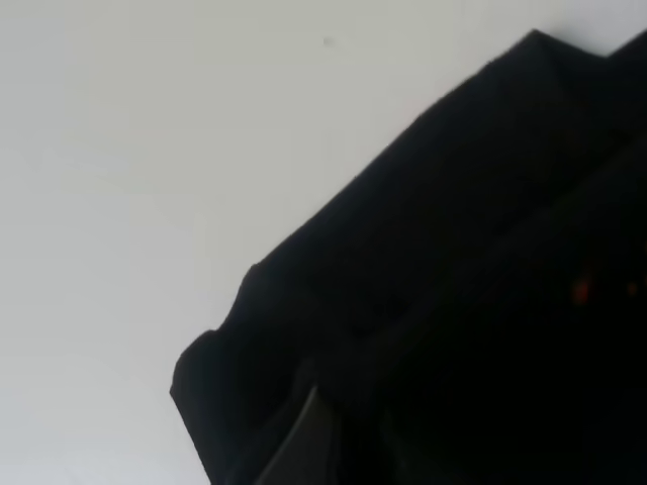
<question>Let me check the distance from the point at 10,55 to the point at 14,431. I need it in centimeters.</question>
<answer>17.7 centimeters</answer>
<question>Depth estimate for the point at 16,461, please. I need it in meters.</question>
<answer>0.255 meters</answer>
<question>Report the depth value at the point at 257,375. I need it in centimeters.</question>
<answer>23.7 centimeters</answer>
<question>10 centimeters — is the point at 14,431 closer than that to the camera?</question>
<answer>No</answer>
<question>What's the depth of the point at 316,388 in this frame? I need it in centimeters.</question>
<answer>11.1 centimeters</answer>
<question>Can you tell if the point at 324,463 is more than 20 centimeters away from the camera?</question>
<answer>No</answer>
